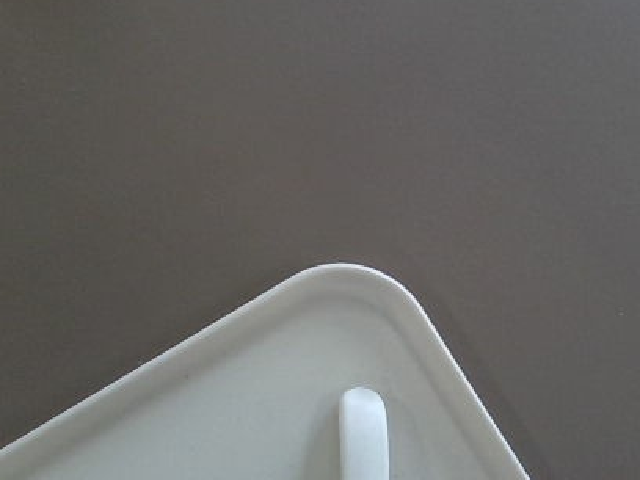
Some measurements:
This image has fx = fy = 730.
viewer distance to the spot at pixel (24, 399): 0.24 m
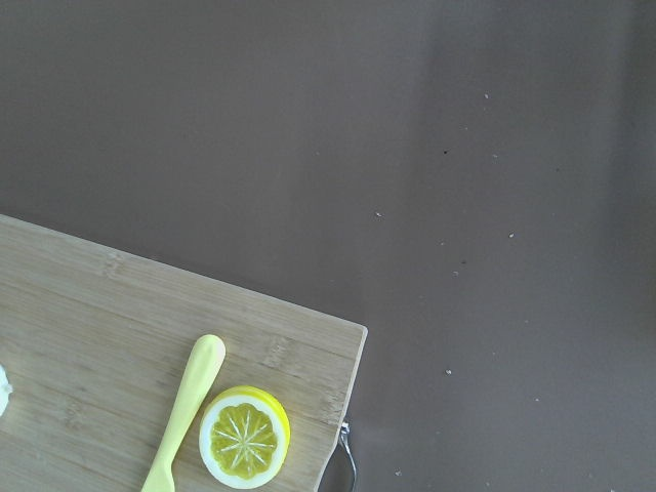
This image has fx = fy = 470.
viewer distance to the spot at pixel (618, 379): 0.29 m
